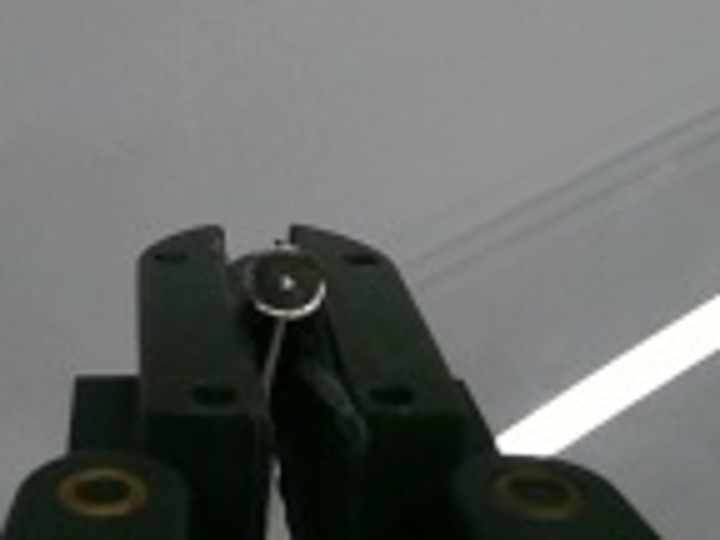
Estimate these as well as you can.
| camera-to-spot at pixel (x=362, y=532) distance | 0.08 m |
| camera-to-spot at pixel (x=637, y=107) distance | 0.18 m |
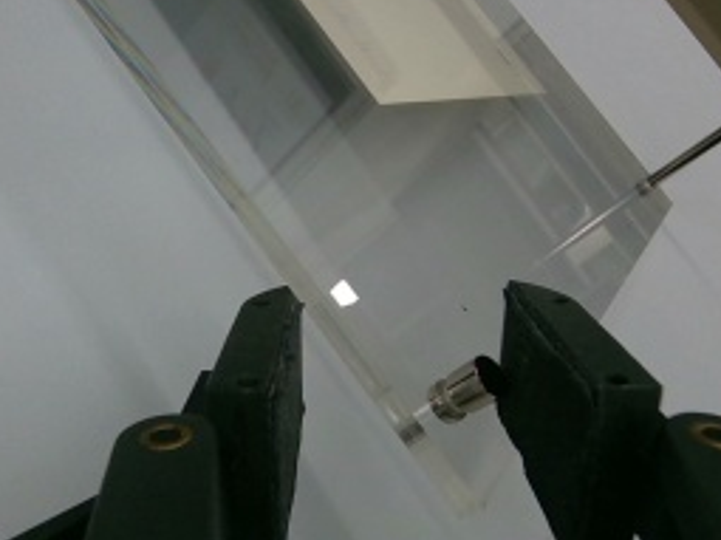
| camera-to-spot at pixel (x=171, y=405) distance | 0.14 m |
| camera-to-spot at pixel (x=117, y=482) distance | 0.06 m |
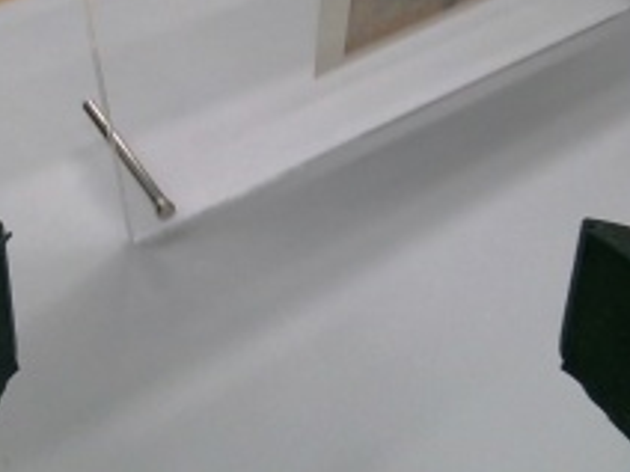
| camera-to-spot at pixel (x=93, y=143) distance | 0.27 m |
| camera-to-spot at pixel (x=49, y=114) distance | 0.29 m |
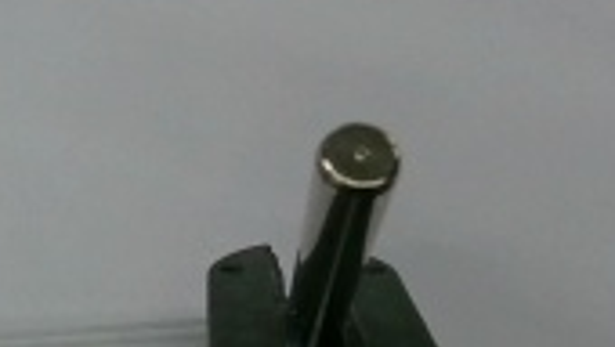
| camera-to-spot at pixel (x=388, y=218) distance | 0.13 m |
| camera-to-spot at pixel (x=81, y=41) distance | 0.14 m |
